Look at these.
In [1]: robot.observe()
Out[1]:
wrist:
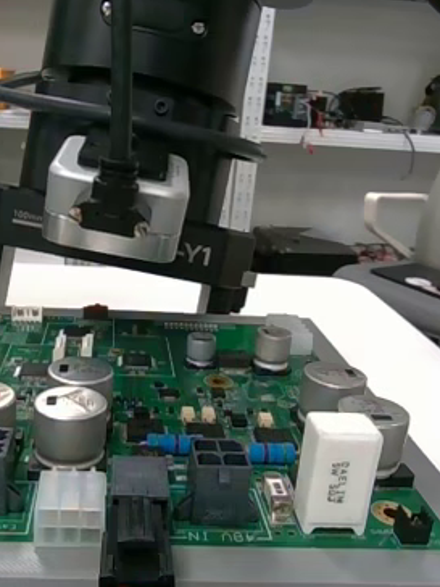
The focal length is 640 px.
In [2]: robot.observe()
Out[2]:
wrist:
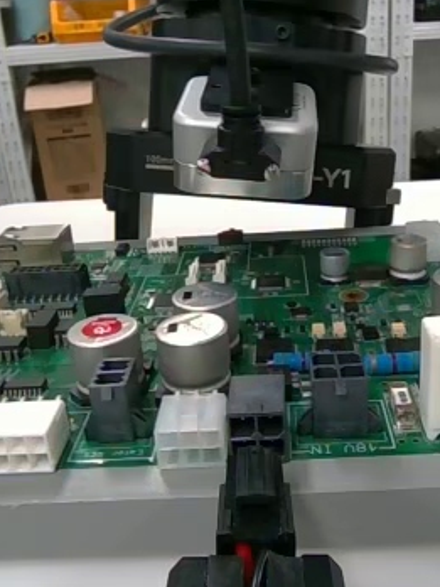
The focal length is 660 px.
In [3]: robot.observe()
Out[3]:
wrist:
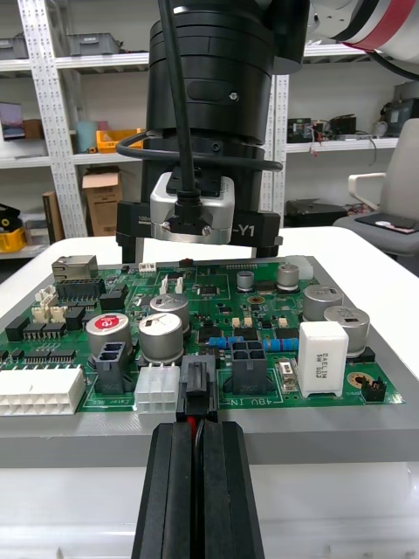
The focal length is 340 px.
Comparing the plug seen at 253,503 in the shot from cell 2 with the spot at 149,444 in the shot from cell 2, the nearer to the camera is the plug seen at 253,503 in the shot from cell 2.
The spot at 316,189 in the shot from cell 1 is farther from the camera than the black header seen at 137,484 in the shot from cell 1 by 112.2 inches.
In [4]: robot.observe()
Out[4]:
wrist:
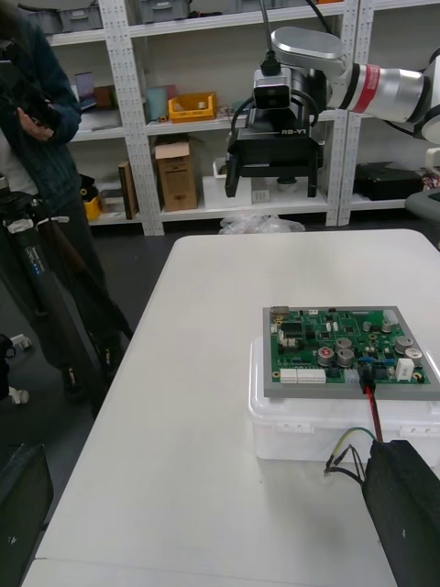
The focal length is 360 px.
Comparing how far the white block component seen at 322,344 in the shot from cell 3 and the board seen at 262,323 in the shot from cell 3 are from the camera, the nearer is the white block component.
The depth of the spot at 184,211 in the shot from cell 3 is 6.0 inches.
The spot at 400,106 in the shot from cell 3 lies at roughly 102.2 inches from the camera.
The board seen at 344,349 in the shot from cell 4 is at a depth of 17.1 inches.
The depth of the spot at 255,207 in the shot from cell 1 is 115.6 inches.
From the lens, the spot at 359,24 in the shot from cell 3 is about 9.8 inches away.
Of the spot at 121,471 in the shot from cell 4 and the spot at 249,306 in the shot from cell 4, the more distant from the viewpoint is the spot at 249,306 in the shot from cell 4.
